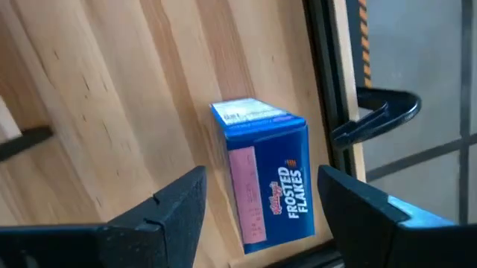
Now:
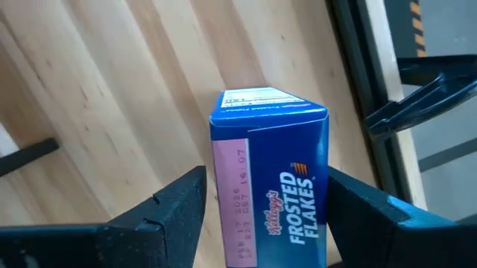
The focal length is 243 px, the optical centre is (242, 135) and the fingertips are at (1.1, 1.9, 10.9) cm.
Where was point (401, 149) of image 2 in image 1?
[354, 157]
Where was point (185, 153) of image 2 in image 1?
[178, 148]
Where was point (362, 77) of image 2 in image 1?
[331, 100]
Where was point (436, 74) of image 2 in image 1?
[383, 103]
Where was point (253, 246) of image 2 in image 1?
[263, 225]
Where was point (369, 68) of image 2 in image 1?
[337, 94]
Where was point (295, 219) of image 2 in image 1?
[291, 200]
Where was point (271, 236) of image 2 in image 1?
[275, 215]
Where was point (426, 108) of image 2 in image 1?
[375, 127]
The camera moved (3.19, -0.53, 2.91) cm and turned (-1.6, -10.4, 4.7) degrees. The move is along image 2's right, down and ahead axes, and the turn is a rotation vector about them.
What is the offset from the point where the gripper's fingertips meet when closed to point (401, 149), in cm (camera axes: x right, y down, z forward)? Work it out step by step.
In image 1: (354, 157)
Lens distortion: small
Corrected for the turn = (354, 157) rotated by (1.6, 10.4, -4.7) degrees = (414, 140)
Disparity in x = 414 - 401 = 13 px
Pixels from centre = 414 - 242 = 172 px
Depth = (focal length × move right - pixels from centre × move ahead) / disparity = (243 × 3.19 - 172 × 2.91) / 13 = (775.17 - 500.52) / 13 = 274.65 / 13 = 21.1 cm
Right of the camera ≈ 14.0 cm
Down from the camera ≈ 1.2 cm
From the fingertips = (right, down, depth) - fingertips = (14.0, 1.2, 21.1) - (1.1, 1.9, 10.9) = (12.9, -0.7, 10.2) cm
Between the fingers? no
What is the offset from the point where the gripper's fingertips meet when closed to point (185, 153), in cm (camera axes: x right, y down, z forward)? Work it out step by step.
In image 1: (178, 148)
Lens distortion: small
Corrected for the turn = (178, 148) rotated by (1.6, 10.4, -4.7) degrees = (224, 144)
Disparity in x = 224 - 185 = 39 px
Pixels from centre = 224 - 242 = -18 px
Depth = (focal length × move right - pixels from centre × move ahead) / disparity = (243 × 3.19 - (-18) × 2.91) / 39 = (775.17 - (-52.38)) / 39 = 827.55 / 39 = 21.2 cm
Right of the camera = (x - centre x) × depth / focal length = (185 - 242) × 21.2 / 243 = -5.0 cm
Down from the camera = (y - centre y) × depth / focal length = (153 - 135) × 21.2 / 243 = 1.6 cm
From the fingertips = (right, down, depth) - fingertips = (-5.0, 1.6, 21.2) - (1.1, 1.9, 10.9) = (-6.1, -0.3, 10.3) cm
Between the fingers? no
